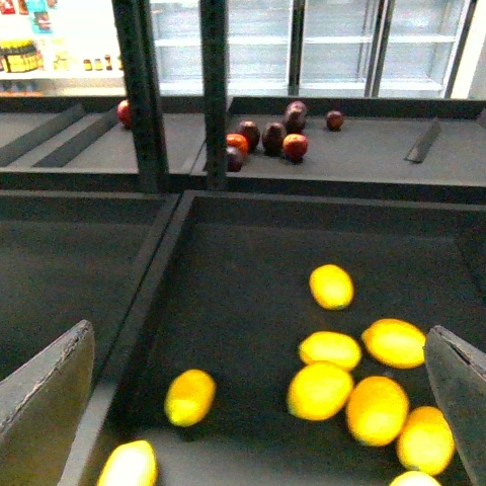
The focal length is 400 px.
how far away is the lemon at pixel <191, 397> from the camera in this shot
The depth of the lemon at pixel <191, 397> is 20.2 in.
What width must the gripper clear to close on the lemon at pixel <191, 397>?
The breadth of the lemon at pixel <191, 397> is about 2.4 in.
